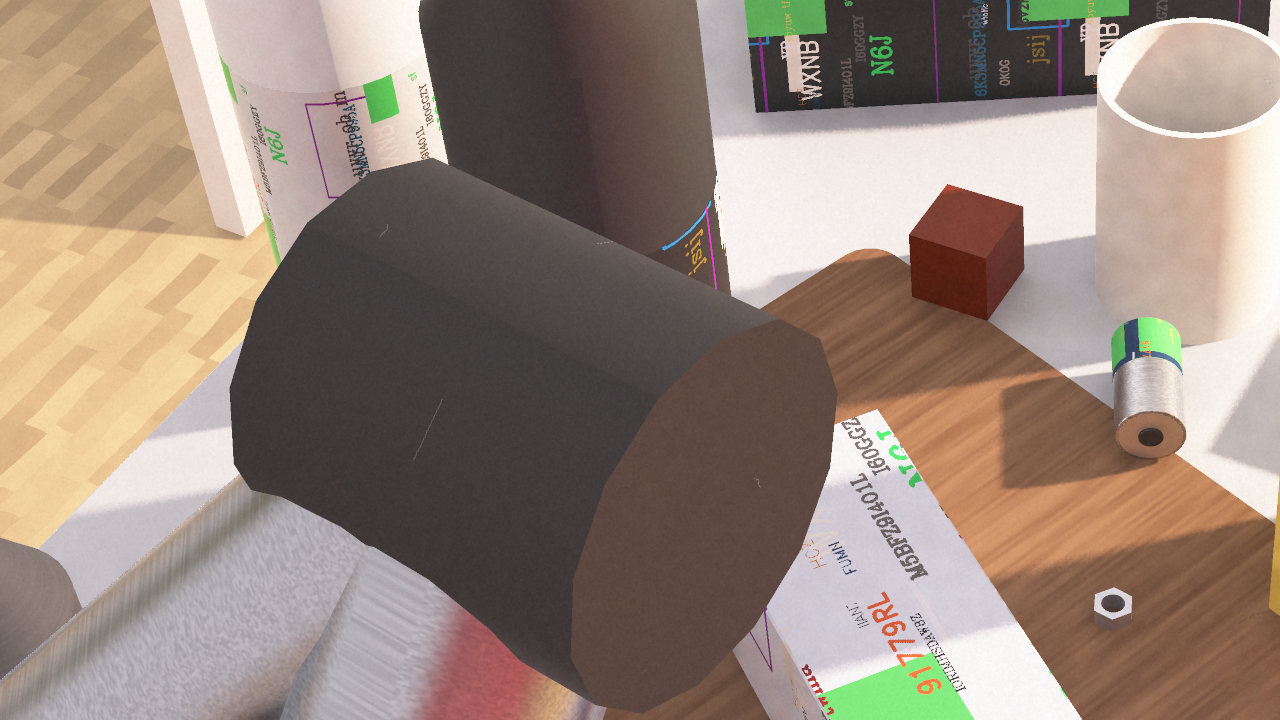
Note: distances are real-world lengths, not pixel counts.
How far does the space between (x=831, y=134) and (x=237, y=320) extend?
101.4cm

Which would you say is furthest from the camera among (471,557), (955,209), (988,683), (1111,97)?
(955,209)

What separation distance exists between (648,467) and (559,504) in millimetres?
21

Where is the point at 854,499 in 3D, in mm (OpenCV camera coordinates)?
(72, 47, 898)

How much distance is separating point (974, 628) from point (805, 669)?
5.6cm

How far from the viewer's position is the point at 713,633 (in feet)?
2.096

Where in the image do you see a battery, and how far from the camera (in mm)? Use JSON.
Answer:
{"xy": [1148, 388], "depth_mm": 979}

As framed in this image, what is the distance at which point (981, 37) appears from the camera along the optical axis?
1127mm

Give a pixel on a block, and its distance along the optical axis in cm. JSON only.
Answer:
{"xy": [967, 251], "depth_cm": 103.3}

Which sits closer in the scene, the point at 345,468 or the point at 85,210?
the point at 345,468

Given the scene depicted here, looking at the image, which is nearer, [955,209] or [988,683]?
[988,683]

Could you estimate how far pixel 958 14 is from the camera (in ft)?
3.672

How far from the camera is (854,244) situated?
1.094 meters

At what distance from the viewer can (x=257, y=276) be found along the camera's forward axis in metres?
2.113

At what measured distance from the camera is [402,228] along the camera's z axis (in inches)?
24.65

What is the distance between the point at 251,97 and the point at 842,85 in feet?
0.960

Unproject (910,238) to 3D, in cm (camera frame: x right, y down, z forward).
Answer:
(10.6, -4.8, 104.4)

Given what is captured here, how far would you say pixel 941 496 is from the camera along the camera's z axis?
0.988 meters

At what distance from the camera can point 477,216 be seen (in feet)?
2.062
